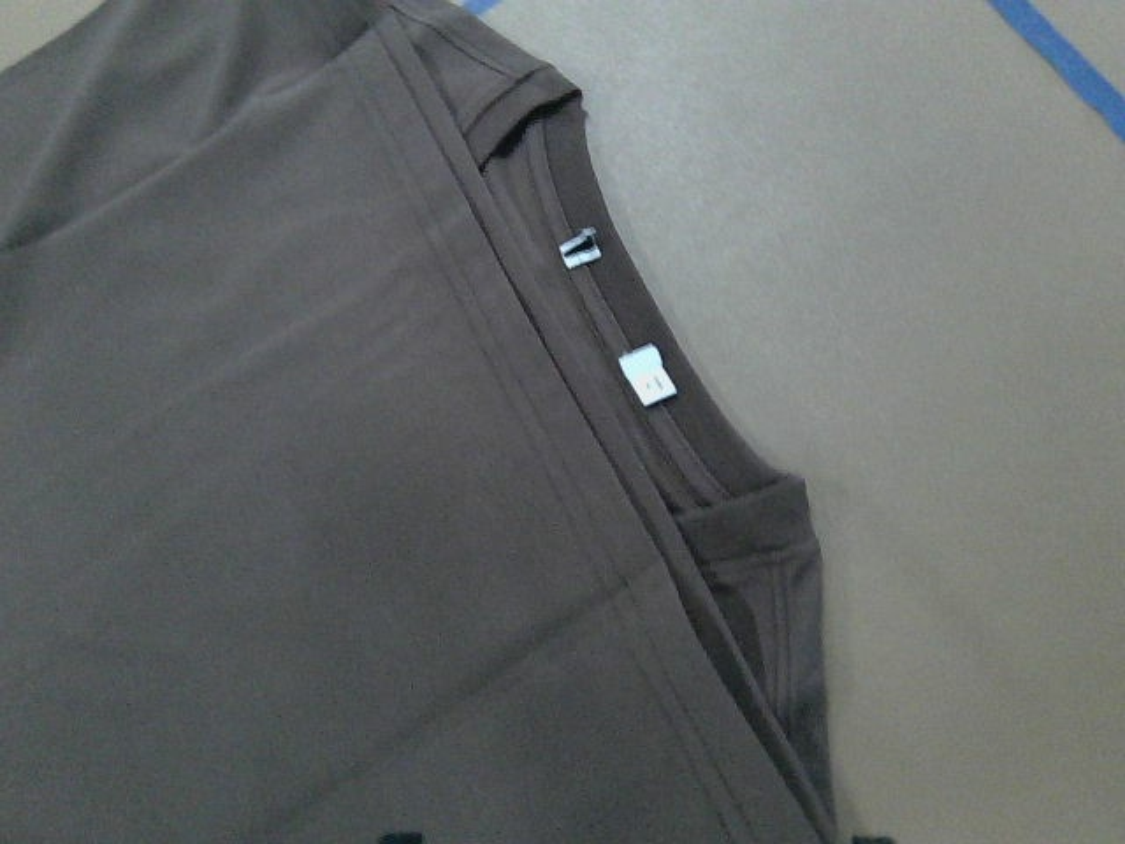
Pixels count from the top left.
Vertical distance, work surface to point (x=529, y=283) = 0.0 centimeters
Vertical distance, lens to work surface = 25.6 centimeters
